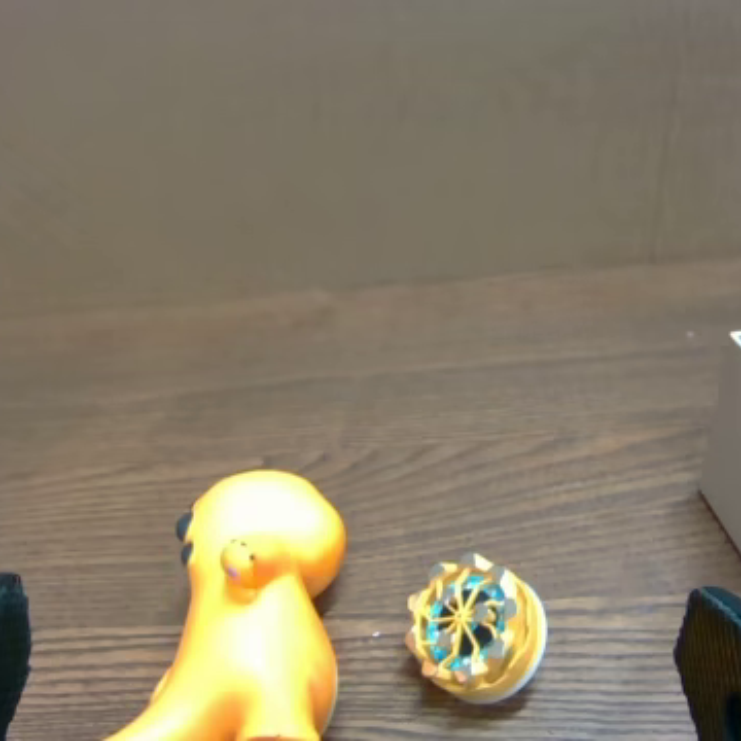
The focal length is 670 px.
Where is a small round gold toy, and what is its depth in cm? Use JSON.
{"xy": [476, 637], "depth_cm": 24.6}
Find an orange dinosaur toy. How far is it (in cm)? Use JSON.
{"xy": [248, 686], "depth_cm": 20.2}
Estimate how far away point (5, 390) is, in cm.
51.2
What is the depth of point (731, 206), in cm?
57.1
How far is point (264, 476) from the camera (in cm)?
29.8
